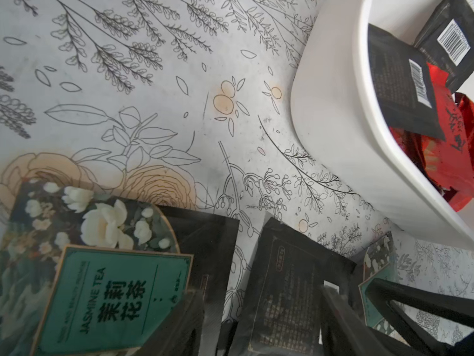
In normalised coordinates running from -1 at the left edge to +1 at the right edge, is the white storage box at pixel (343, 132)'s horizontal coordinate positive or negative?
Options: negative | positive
positive

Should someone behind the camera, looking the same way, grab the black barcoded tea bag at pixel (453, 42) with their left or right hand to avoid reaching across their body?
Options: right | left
right

